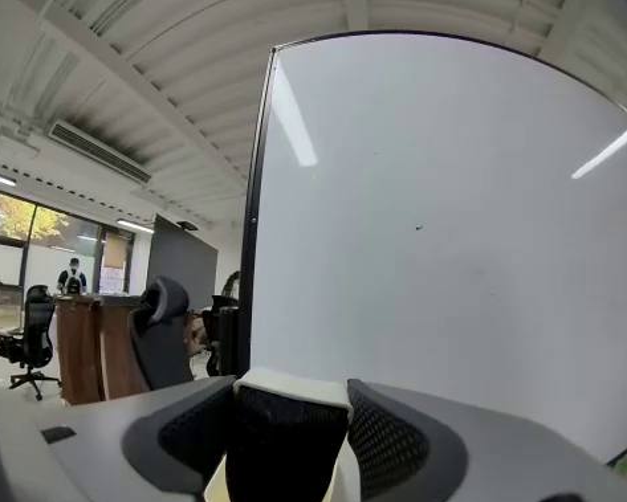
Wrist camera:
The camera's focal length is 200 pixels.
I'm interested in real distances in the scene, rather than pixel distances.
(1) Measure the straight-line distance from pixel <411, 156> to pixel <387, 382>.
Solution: 10.9 inches.
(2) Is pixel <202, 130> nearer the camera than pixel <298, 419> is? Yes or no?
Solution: No.
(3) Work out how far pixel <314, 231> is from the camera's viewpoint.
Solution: 9.7 inches.
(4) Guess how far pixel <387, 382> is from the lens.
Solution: 7.5 inches.
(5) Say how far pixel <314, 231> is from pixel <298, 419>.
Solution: 7.9 inches.
